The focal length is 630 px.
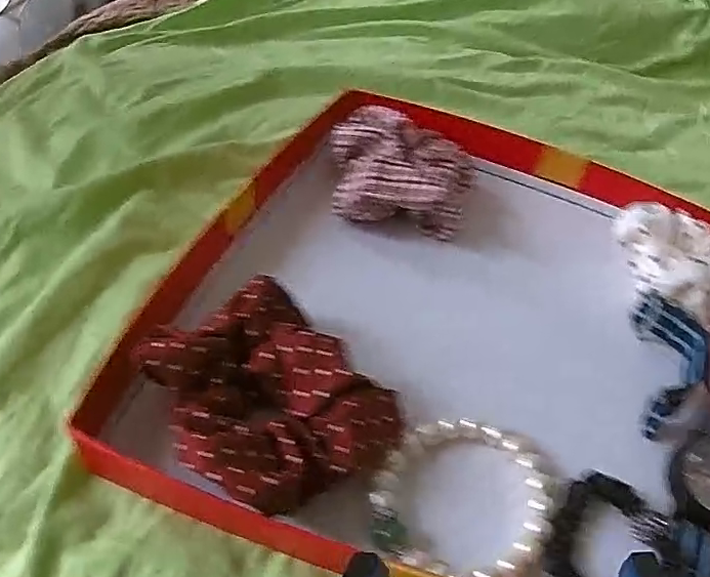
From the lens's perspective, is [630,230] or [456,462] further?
[630,230]

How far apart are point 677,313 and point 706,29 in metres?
0.43

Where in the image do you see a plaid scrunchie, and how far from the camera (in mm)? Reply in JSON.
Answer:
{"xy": [400, 189], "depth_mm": 301}

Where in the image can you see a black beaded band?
[593, 532]

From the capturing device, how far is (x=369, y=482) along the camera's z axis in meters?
0.22

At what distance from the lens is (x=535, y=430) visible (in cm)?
24.0

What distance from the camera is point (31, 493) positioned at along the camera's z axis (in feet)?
0.71

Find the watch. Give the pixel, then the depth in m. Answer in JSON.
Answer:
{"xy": [706, 465], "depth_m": 0.217}

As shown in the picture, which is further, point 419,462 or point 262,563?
point 419,462

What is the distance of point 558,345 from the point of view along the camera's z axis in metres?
0.27

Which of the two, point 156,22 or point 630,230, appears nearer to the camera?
point 630,230

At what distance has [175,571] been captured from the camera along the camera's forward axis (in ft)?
0.64

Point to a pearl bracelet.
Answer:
(466, 494)

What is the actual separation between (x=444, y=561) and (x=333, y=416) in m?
0.06

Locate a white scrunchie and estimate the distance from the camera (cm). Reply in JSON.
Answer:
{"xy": [692, 260], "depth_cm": 27.2}

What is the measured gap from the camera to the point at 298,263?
0.30 m

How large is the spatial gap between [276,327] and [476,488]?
0.10m

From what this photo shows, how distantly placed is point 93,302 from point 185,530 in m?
0.12

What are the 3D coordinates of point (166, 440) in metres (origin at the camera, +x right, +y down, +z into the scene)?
(-0.074, 0.054, 0.230)

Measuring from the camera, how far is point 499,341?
273 millimetres

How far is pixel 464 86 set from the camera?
456mm

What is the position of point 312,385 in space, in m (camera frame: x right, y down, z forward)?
(-0.015, 0.034, 0.221)

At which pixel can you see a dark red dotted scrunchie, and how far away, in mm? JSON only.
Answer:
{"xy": [276, 402], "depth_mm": 225}
